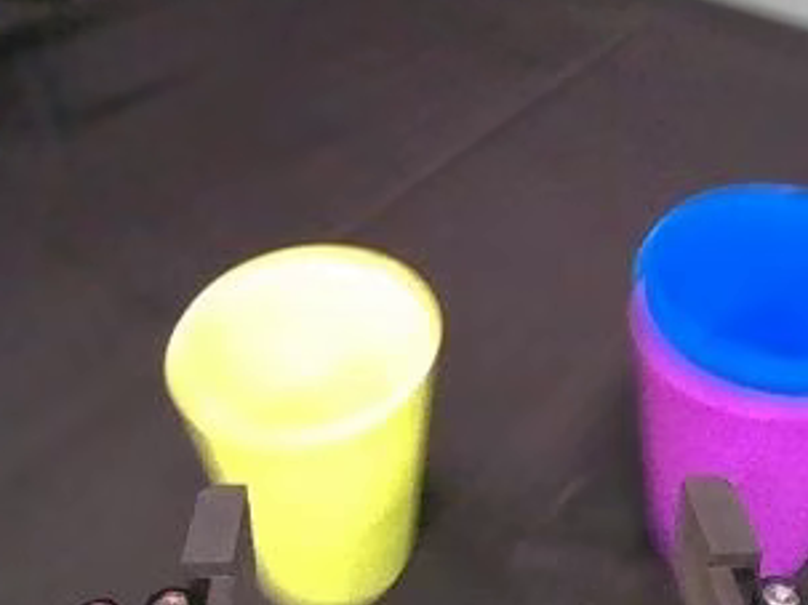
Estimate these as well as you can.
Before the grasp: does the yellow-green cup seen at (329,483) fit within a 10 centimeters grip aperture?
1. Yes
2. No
1. Yes
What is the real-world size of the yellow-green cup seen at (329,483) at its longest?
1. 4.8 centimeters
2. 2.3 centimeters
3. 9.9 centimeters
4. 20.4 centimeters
3. 9.9 centimeters
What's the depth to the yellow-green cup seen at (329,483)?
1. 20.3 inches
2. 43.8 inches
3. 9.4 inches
3. 9.4 inches
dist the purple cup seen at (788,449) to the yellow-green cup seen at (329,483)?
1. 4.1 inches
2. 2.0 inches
1. 4.1 inches
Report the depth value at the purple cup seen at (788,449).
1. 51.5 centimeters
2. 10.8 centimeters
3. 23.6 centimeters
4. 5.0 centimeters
3. 23.6 centimeters
